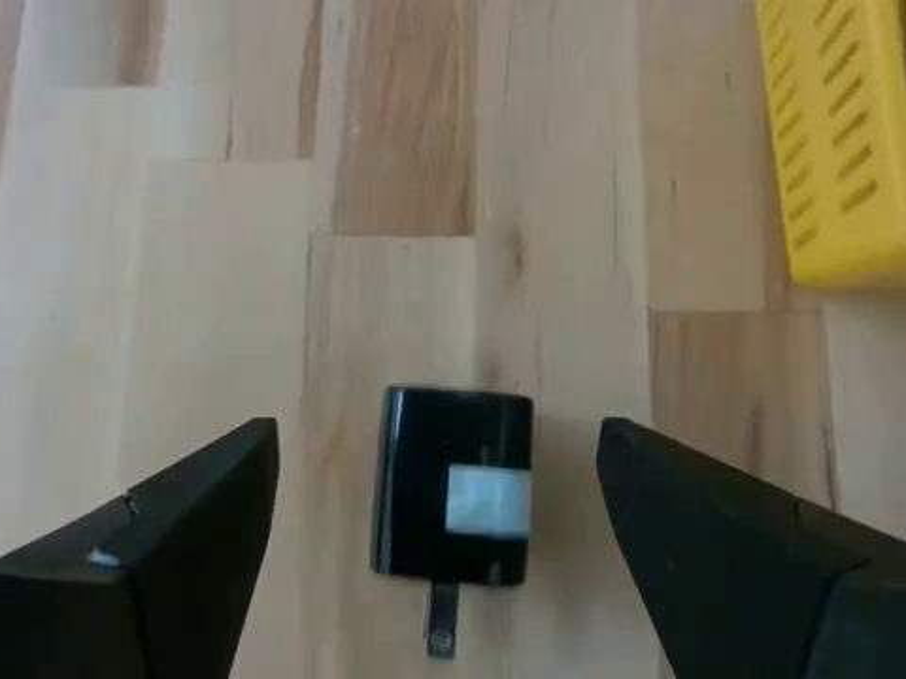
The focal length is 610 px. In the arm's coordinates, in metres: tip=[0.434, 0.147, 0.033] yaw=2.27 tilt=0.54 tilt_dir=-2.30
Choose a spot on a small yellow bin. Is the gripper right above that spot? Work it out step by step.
Small yellow bin: pixel (865, 153)
Where the gripper would land: (453, 453)
Error right in the image ≈ 0.078 m
Error up in the image ≈ 0.055 m
Image right, in the arm's axes = (cos(yaw), sin(yaw)) = (cos(2.27), sin(2.27)) = (-0.644, 0.765)
Image up, in the arm's axes = (-sin(yaw), cos(yaw)) = (-0.765, -0.644)
Move = error right * image right + error up * image up = 0.078 * (-0.644, 0.765) + 0.055 * (-0.765, -0.644) = (-0.092, 0.024) m
Target = tip + move = (0.434, 0.147) + (-0.092, 0.024) = (0.342, 0.171) m
Length of the move = sqrt((-0.092)^2 + 0.024^2) = 0.095 m
Lined up (within 0.02 m)? 0.095 >= 0.02, so no
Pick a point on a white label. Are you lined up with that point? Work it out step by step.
White label: pixel (453, 485)
Where the gripper would land: (453, 453)
Error right in the image ≈ -0.001 m
Error up in the image ≈ -0.007 m
Image right, in the arm's axes = (cos(yaw), sin(yaw)) = (cos(2.27), sin(2.27)) = (-0.644, 0.765)
Image up, in the arm's axes = (-sin(yaw), cos(yaw)) = (-0.765, -0.644)
Move = error right * image right + error up * image up = -0.001 * (-0.644, 0.765) + (-0.007) * (-0.765, -0.644) = (0.006, 0.004) m
Target = tip + move = (0.434, 0.147) + (0.006, 0.004) = (0.440, 0.151) m
Length of the move = sqrt(0.006^2 + 0.004^2) = 0.007 m
Lined up (within 0.02 m)? 0.007 < 0.02, so yes
